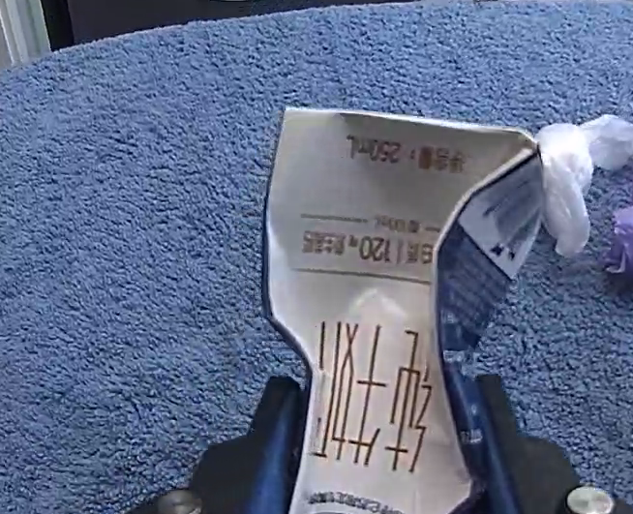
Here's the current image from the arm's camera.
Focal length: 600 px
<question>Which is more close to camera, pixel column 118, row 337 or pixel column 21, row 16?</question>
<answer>pixel column 118, row 337</answer>
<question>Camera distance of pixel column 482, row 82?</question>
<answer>32.4 centimetres</answer>
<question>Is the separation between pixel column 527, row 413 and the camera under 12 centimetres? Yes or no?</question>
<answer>no</answer>
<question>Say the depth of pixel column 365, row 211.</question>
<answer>10.8 centimetres</answer>
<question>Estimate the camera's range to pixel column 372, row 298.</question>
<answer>10.5 centimetres</answer>
